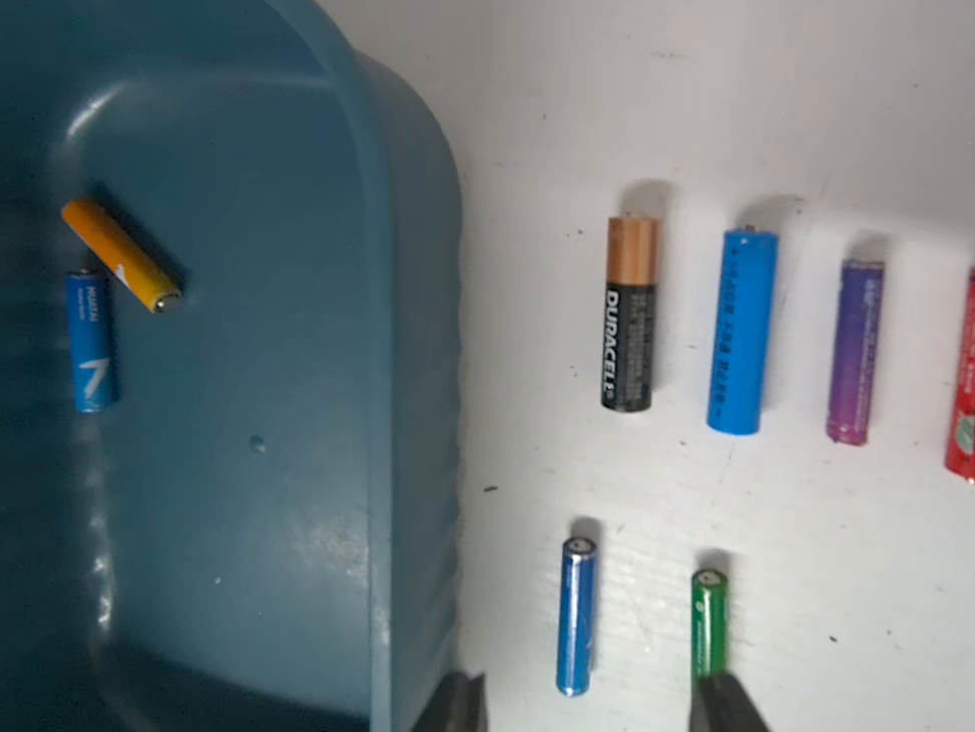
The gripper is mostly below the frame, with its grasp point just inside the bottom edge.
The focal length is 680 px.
From the tips of the fingers, how far is it to the teal storage box seen at [23, 561]?
I'd put it at 225mm.

